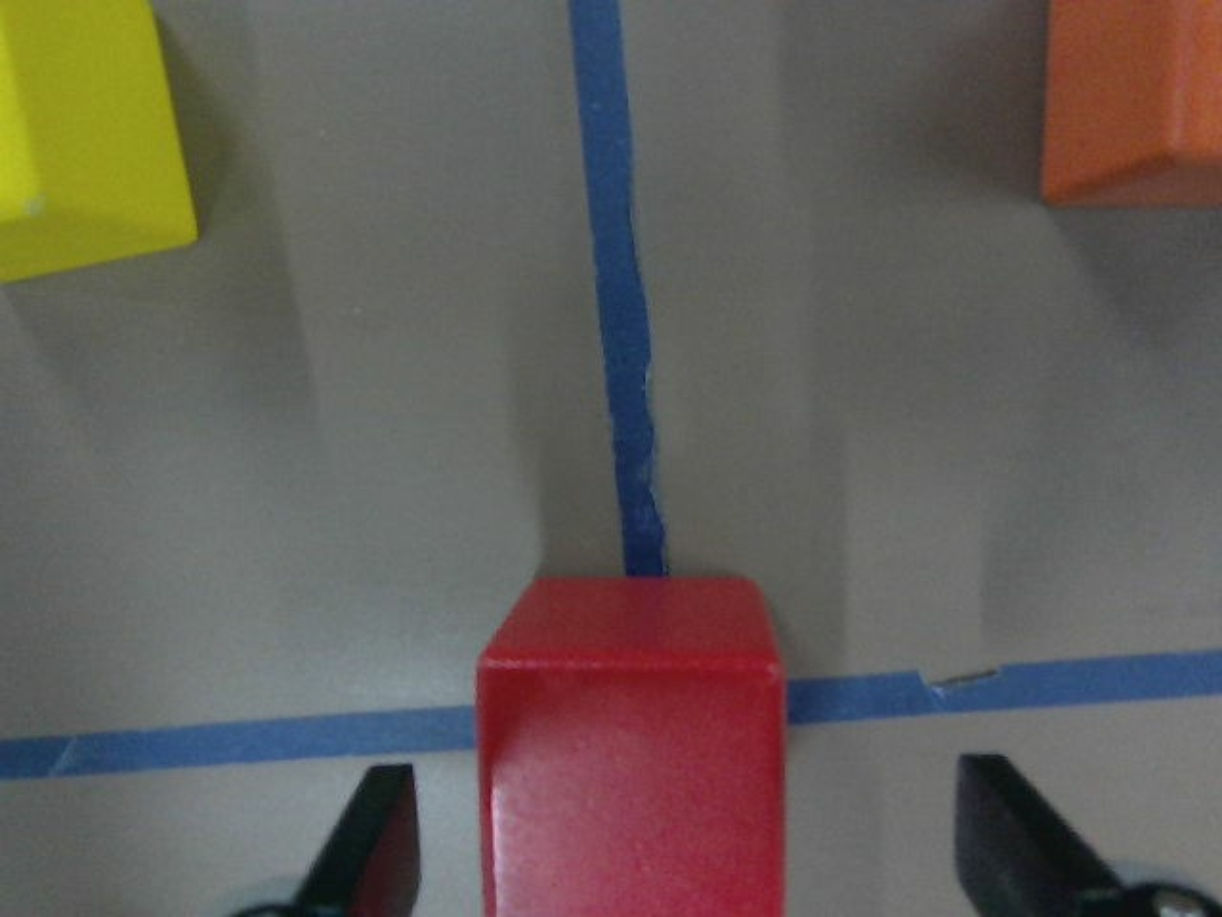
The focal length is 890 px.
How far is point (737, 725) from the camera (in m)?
0.14
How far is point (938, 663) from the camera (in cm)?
18.5
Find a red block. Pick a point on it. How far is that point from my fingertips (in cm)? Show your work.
Where the fingertips would meet: pixel (680, 778), depth: about 16.0 cm
Red block: pixel (631, 705), depth: about 14.0 cm
Forward = object depth - fingertip depth = 14.0 - 16.0 = -2.0 cm
Right of the fingertips: about -0.9 cm
Down from the fingertips: about -1.9 cm
Straight-line distance = sqrt(forward^2 + right^2 + down^2) = sqrt((-2.0)^2 + (-0.9)^2 + (-1.9)^2) = 2.9 cm
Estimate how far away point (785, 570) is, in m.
0.18
